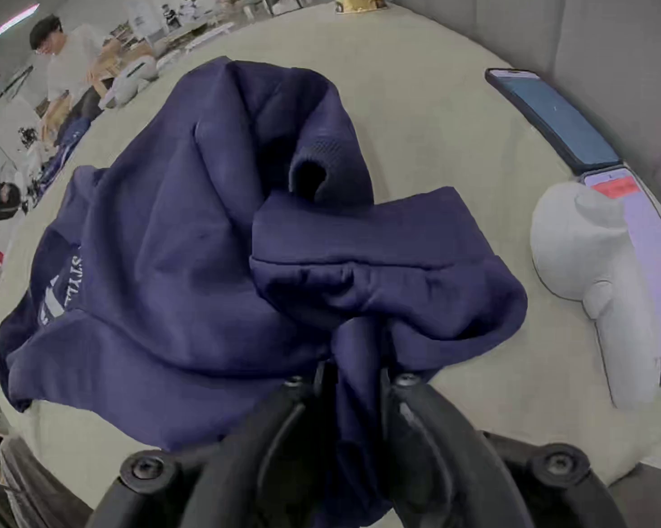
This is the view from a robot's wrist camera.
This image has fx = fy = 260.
the spot at pixel [134, 269] depth estimate - 131 millimetres
the spot at pixel [497, 182] depth (from camera) - 134 millimetres
the spot at pixel [446, 307] camera distance - 96 millimetres
farther object (the spot at pixel [467, 215] | the spot at pixel [328, 38]) - the spot at pixel [328, 38]
depth reading for the spot at pixel [206, 360] - 102 millimetres
the spot at pixel [157, 300] camera depth - 115 millimetres
estimated 3D distance, the spot at pixel [467, 215] to the spot at pixel [328, 38] - 401 millimetres
